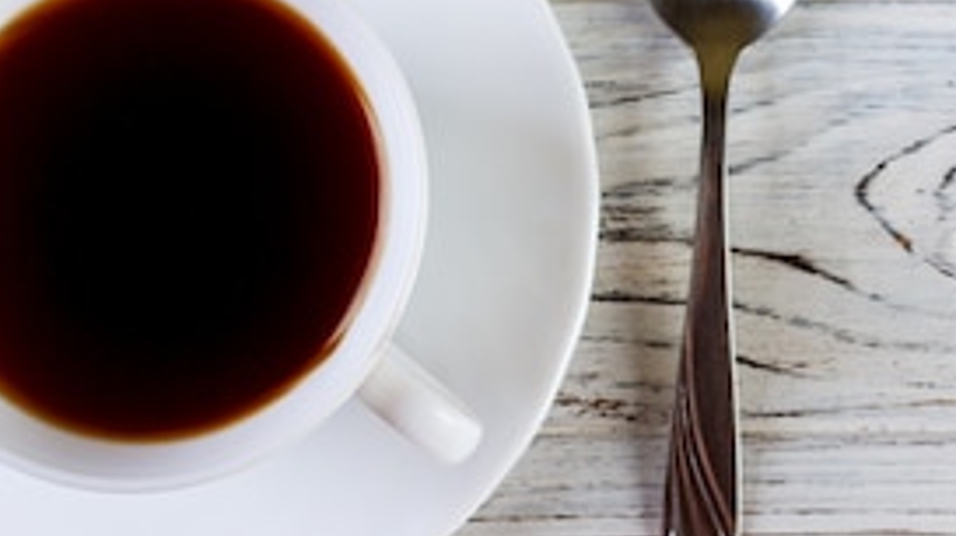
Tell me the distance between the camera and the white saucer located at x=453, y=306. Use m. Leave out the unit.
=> 0.540
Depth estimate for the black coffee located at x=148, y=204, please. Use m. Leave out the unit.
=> 0.531
